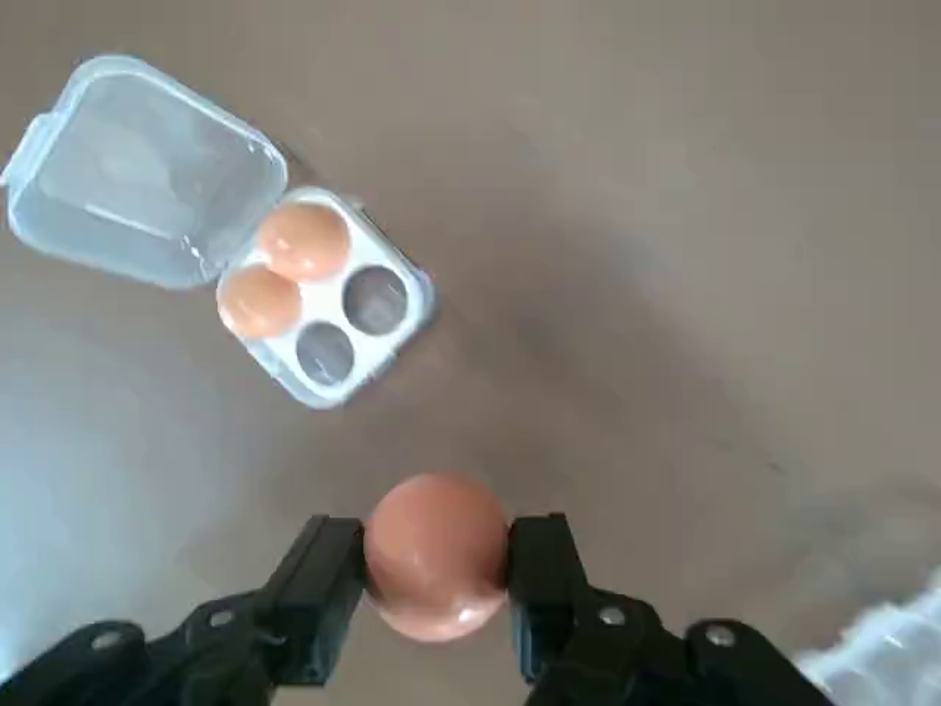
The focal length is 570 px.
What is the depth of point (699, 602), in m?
0.353
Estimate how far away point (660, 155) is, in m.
0.301
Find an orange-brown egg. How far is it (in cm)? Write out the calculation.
Position in the image: (259, 302)
Edge pixels: (218, 301), (300, 301)
Size in the image = 300 - 218 = 82 px
Actual size: about 4.4 cm
Distance from the camera = focal length * actual size / size in the image = 570 * 4.4 / 82 = 30.6 cm
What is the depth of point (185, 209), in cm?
31.8
